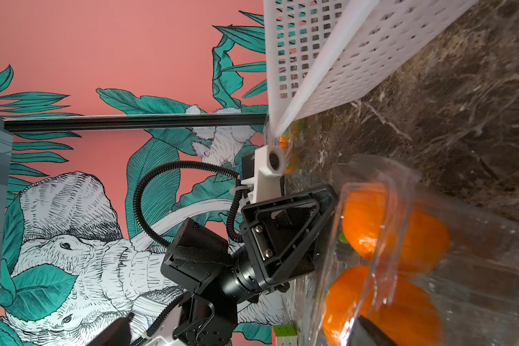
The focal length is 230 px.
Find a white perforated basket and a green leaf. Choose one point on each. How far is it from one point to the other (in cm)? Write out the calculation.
White perforated basket: pixel (343, 33), depth ≈ 10.9 cm
Green leaf: pixel (43, 285), depth ≈ 77.5 cm
Offset in the image plane ≈ 78.7 cm
Depth offset = 77.5 − 10.9 = 66.6 cm
Straight-line distance = √(offset in the image plane² + depth offset²) = √(78.7² + 66.6²) = 103.1 cm
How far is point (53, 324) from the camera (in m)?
0.766
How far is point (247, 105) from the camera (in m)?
0.786
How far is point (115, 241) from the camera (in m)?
0.799
